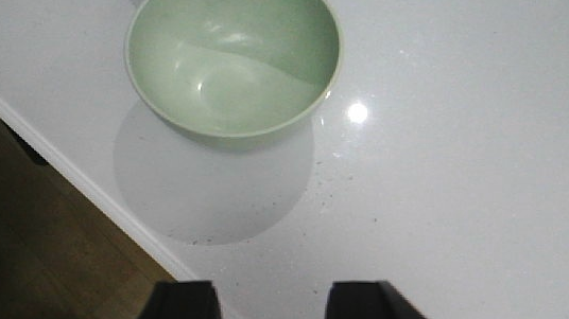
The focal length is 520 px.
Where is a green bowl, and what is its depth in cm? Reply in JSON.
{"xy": [233, 47], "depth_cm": 37.3}
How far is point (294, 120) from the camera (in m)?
0.29
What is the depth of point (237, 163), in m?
0.35
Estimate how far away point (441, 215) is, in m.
0.34
